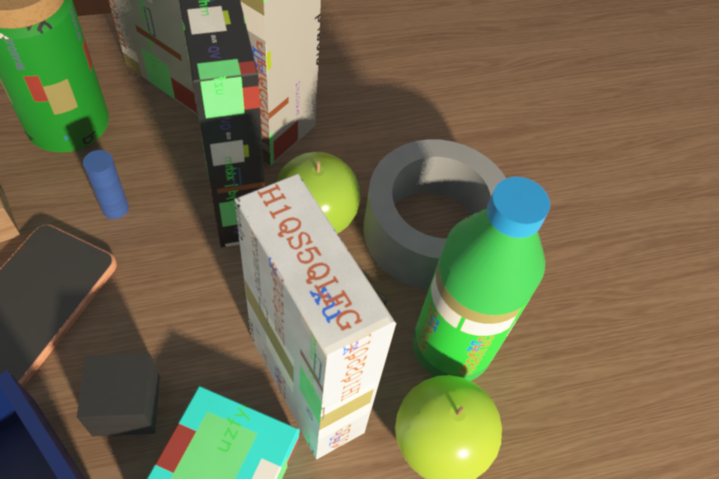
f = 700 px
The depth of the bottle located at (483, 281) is 0.391 m.
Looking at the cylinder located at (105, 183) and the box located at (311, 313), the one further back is the cylinder.
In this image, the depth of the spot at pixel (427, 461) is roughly 0.427 m.
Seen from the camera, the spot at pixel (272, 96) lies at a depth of 0.530 m.
